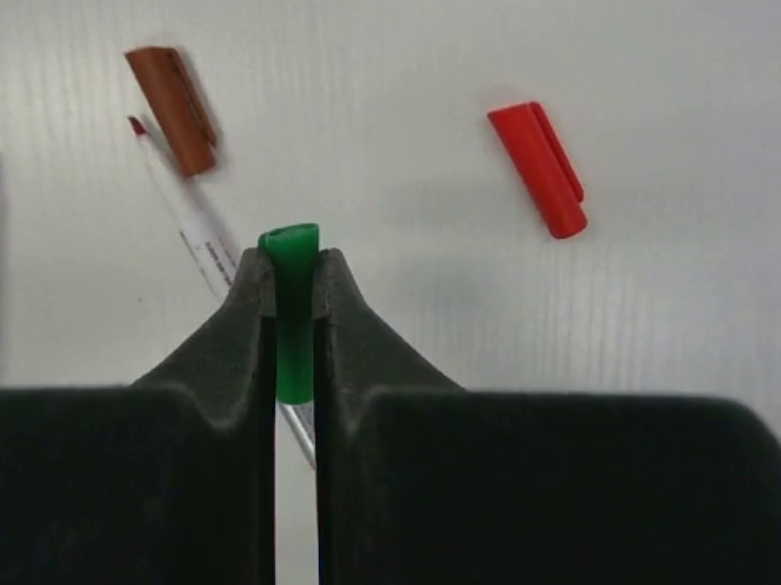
1. Is a right pan the correct fix for the red cap @ (523, 127) being off-centre? Return JSON.
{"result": "yes"}
2. To move the red cap @ (523, 127) farther from the middle of the picture, which way would it have to go, left or right? Return JSON.
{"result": "right"}
